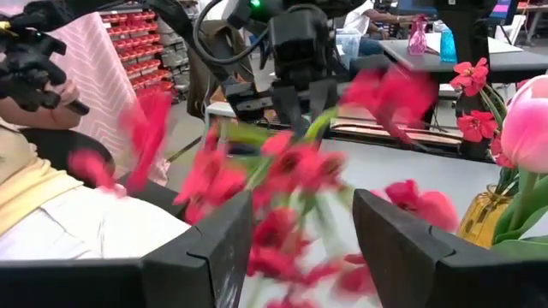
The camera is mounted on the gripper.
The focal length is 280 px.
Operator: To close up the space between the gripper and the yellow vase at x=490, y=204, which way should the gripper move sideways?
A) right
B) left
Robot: A) right
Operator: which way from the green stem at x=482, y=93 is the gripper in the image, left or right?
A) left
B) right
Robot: A) left
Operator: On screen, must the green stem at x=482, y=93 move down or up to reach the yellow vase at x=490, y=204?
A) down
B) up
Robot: A) down
